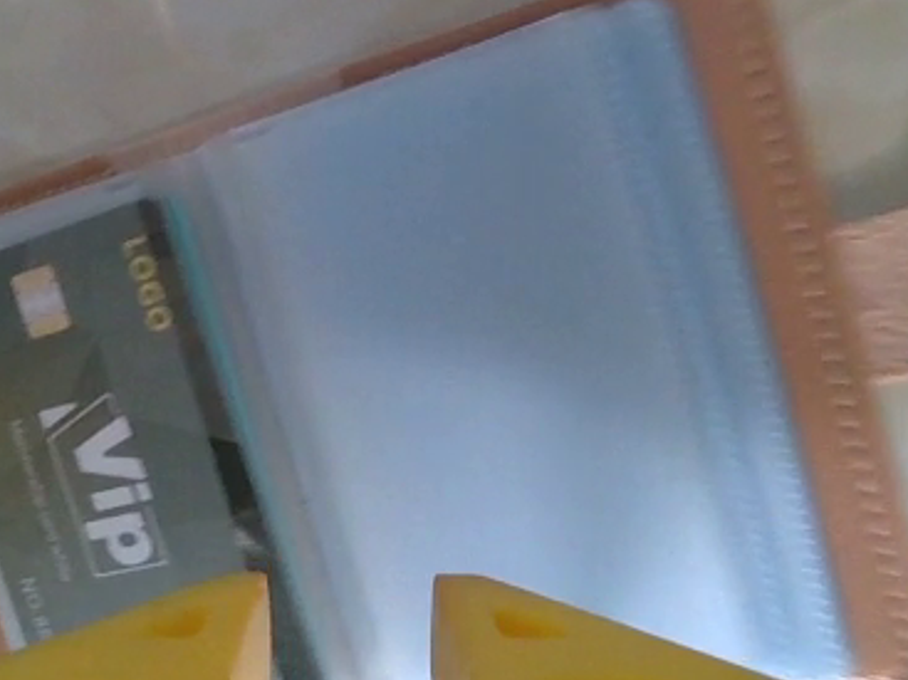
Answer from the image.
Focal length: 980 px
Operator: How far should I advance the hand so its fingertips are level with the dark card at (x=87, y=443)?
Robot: 64 mm
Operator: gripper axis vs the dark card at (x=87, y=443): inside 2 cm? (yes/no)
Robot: no
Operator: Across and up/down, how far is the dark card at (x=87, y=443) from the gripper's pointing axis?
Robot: left 44 mm, down 27 mm
